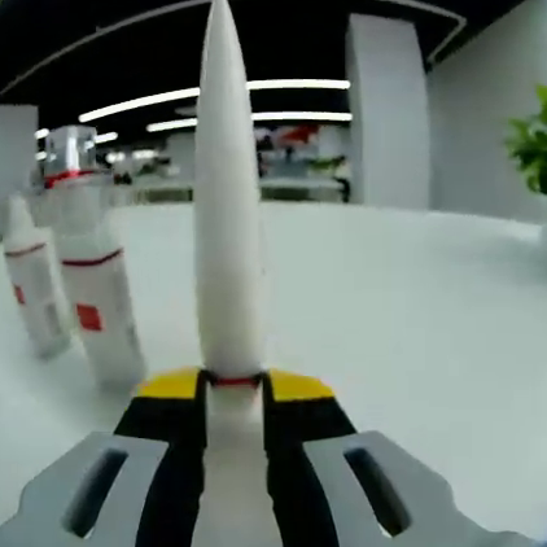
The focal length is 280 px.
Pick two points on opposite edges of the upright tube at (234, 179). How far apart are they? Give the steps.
True size ≈ 2.2 cm
Edges: (195, 180), (258, 179)
Size in the image = sqrt((258 - 195)^2 + (180 - 179)^2) = 63 px
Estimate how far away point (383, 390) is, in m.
0.135
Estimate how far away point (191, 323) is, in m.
0.228
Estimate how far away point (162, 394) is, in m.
0.082
